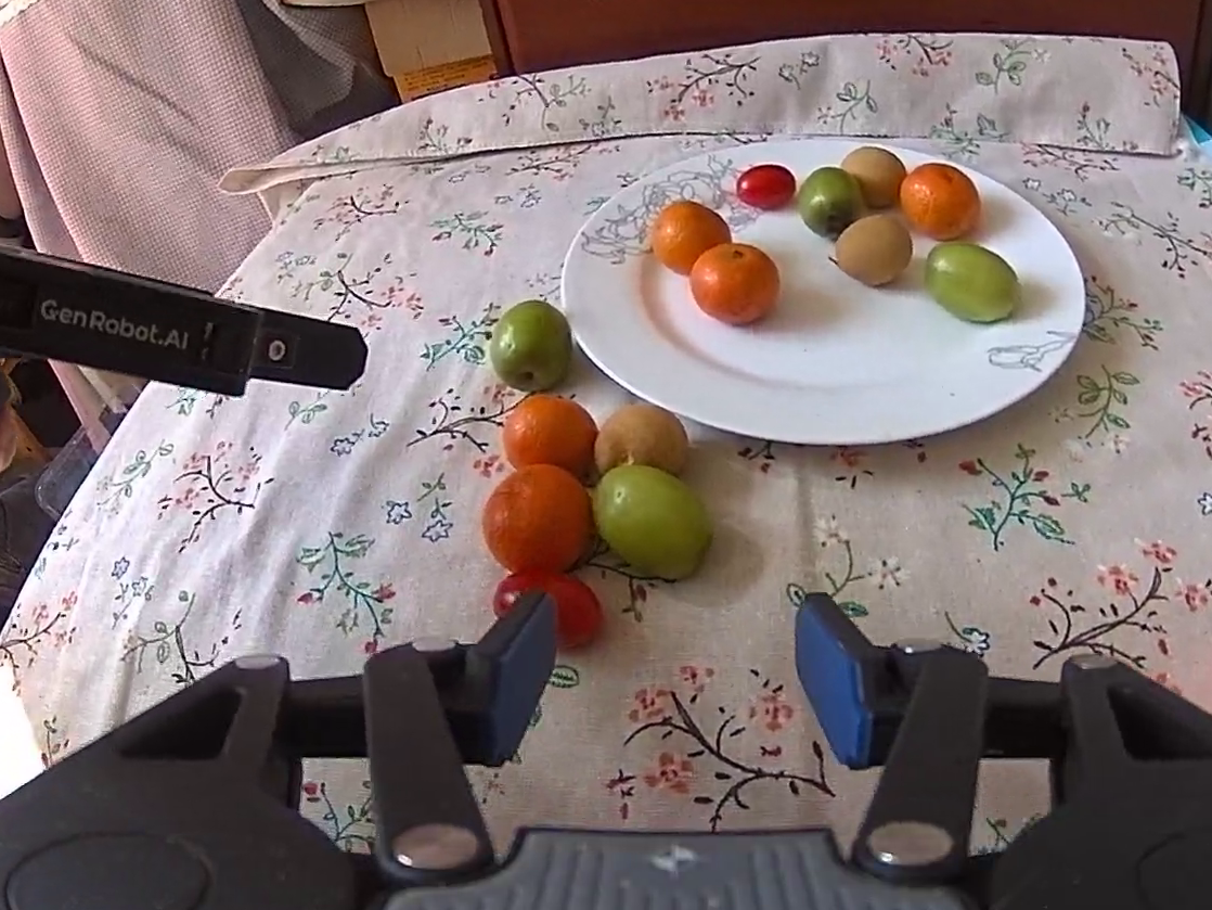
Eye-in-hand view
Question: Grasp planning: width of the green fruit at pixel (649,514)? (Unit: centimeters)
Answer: 3.7 cm.

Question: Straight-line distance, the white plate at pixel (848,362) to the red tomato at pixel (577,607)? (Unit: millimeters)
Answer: 129 mm.

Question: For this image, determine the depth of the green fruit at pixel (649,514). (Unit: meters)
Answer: 0.216 m.

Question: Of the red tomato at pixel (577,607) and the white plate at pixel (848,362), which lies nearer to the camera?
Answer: The red tomato.

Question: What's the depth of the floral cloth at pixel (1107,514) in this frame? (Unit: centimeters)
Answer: 22.1 cm.

